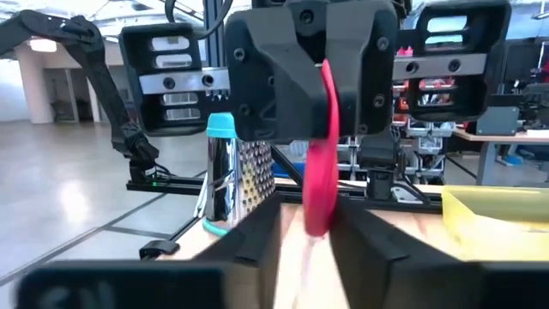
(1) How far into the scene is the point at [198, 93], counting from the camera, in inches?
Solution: 5.8
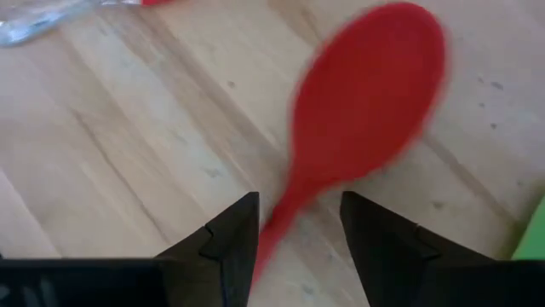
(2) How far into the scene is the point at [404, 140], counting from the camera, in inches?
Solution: 3.6
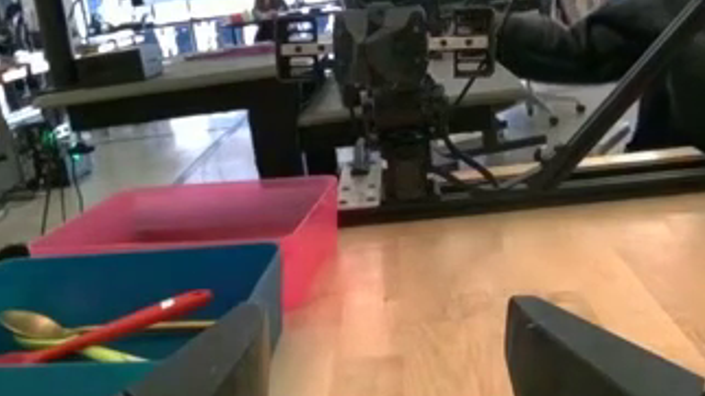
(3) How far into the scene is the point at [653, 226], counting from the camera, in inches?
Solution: 26.0
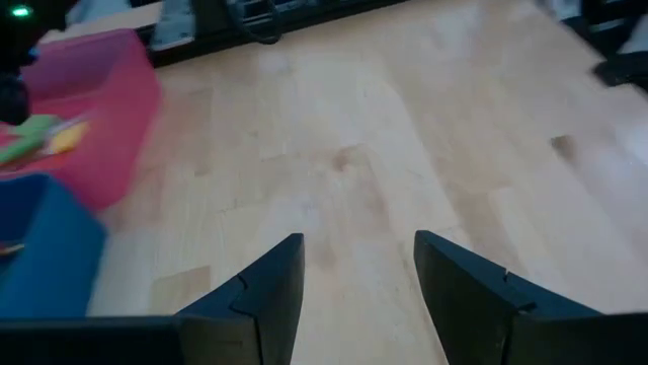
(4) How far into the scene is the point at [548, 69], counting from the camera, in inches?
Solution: 11.7
